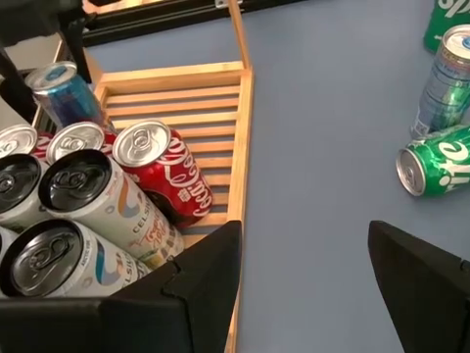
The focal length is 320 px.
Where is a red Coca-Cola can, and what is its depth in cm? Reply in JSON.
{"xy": [152, 155], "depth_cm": 28.6}
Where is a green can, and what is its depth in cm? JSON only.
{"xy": [456, 156], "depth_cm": 32.1}
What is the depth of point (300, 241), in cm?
35.9
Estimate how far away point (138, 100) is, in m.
0.51
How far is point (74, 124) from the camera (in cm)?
31.3
